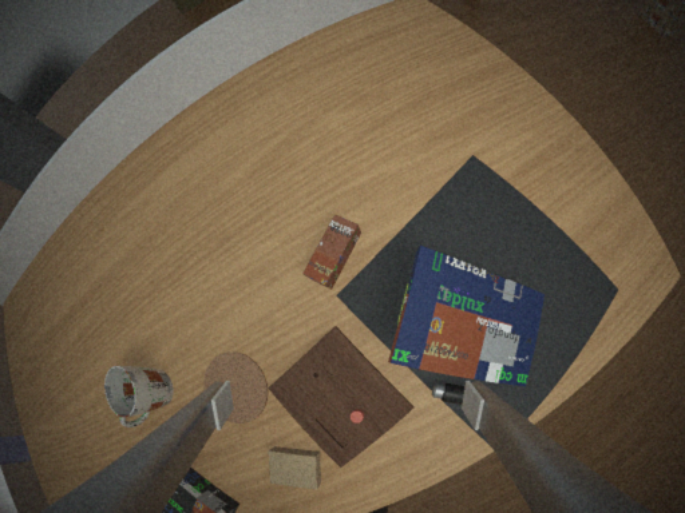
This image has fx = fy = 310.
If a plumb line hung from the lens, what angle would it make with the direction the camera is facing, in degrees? 18
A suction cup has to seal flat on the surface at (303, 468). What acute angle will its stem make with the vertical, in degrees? 0
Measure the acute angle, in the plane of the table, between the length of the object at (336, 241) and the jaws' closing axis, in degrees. 62
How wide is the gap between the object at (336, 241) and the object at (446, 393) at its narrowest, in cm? 17.6
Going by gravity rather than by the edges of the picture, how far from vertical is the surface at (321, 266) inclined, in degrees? 90
